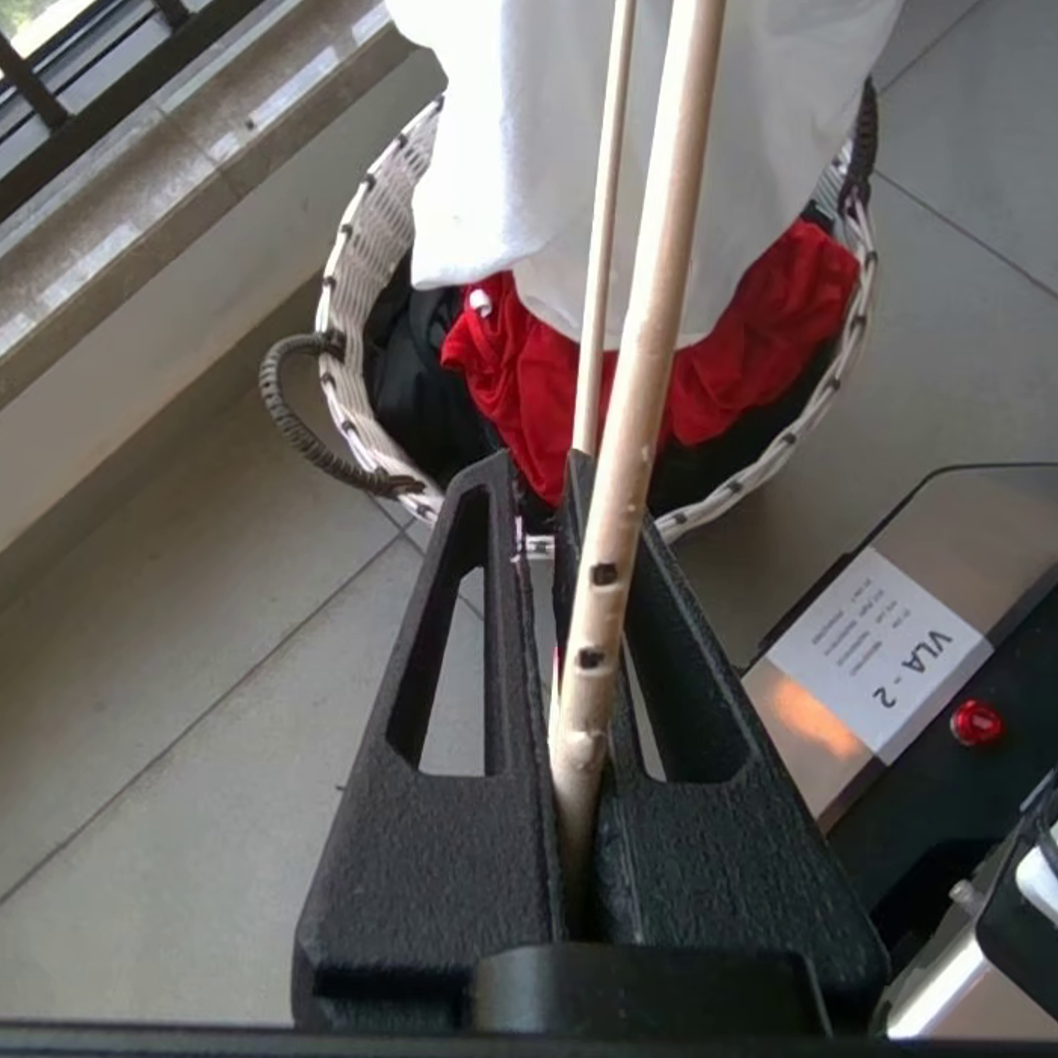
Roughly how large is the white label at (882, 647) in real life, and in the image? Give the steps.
Real span: about 10.3 cm
Endpoints: (828, 708), (930, 594)
Apparent span = sqrt((930 - 828)^2 + (708 - 594)^2) = 153 px
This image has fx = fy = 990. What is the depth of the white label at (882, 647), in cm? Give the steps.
Distance from the camera = focal length * real span / apparent span = 990 * 10.3 / 153 = 66.6 cm
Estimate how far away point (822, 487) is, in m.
0.960
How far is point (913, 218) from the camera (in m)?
1.019
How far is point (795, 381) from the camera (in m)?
0.646
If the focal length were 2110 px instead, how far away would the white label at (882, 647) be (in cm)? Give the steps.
Distance from the camera = focal length * real span / apparent span = 2110 * 10.3 / 153 = 142.0 cm
